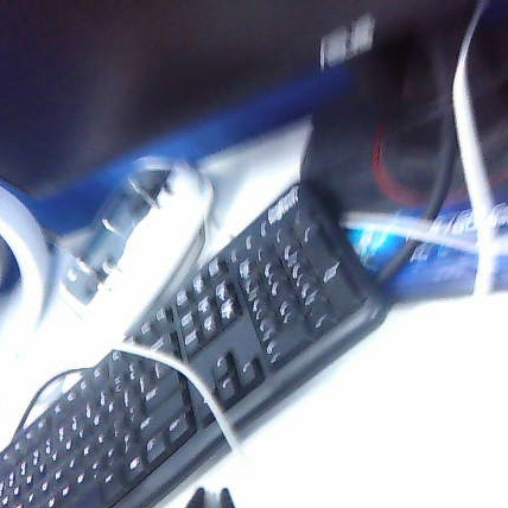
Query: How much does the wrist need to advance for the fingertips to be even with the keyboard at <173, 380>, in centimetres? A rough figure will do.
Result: Around 24 cm
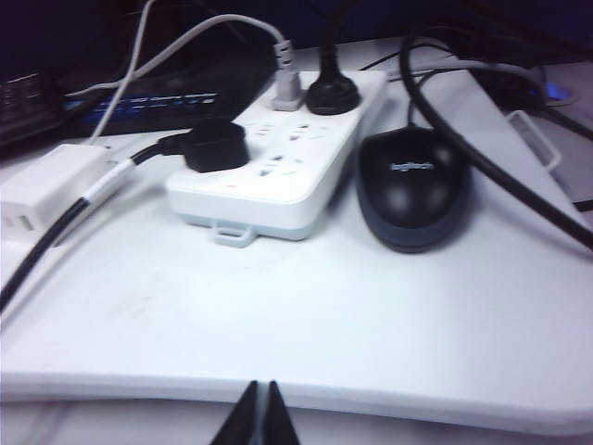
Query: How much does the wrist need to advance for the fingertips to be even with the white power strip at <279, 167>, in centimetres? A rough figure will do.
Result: Around 15 cm
